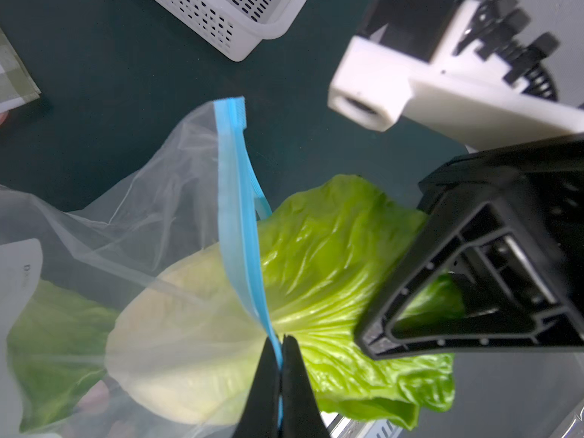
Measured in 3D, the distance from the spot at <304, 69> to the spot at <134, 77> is 0.237 meters.
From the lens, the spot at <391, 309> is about 0.118 meters away.
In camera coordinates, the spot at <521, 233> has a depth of 0.096 meters.
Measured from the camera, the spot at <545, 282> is 0.091 meters away.
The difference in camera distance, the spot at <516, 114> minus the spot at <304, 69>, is -0.295 meters.
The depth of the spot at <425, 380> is 0.123 meters.
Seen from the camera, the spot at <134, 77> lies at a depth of 0.283 meters.
